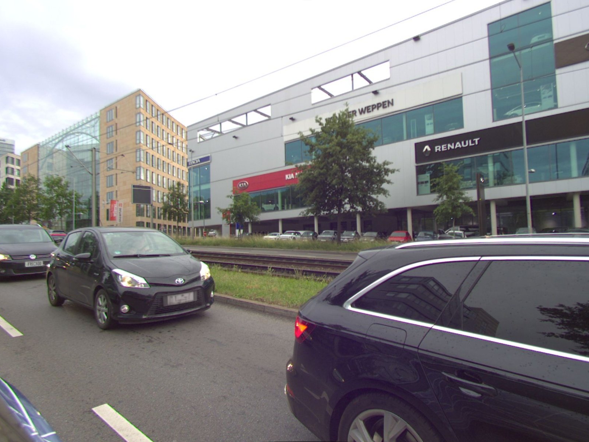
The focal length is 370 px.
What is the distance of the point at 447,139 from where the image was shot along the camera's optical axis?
33791 mm

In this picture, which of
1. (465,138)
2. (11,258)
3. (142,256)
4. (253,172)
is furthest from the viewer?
(253,172)

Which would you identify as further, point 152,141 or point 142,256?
point 152,141

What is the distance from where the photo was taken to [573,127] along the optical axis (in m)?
27.5

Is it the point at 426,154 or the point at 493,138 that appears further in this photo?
the point at 426,154

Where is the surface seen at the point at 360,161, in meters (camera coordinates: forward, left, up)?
(30.11, -5.46, 4.77)

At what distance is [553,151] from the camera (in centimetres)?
2851

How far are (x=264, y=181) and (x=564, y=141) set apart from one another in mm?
33371

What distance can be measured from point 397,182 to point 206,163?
3285 cm

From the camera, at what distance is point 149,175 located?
7575cm

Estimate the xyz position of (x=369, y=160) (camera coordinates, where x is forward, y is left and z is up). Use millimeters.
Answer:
(28827, -5915, 4687)

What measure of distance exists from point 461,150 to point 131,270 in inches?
1316

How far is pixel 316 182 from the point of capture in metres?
28.1

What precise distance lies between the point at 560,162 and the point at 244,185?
123 ft

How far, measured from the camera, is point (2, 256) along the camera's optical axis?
10666mm

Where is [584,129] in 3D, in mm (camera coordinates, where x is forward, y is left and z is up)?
(26995, -22036, 6754)

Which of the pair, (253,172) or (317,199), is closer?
(317,199)

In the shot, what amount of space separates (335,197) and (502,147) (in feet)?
49.5

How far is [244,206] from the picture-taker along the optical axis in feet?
127

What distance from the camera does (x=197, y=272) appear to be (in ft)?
19.9

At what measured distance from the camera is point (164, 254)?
633 centimetres

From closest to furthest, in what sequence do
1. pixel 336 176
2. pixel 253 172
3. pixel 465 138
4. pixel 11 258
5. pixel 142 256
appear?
pixel 142 256 < pixel 11 258 < pixel 336 176 < pixel 465 138 < pixel 253 172

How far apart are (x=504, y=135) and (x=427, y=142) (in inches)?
263
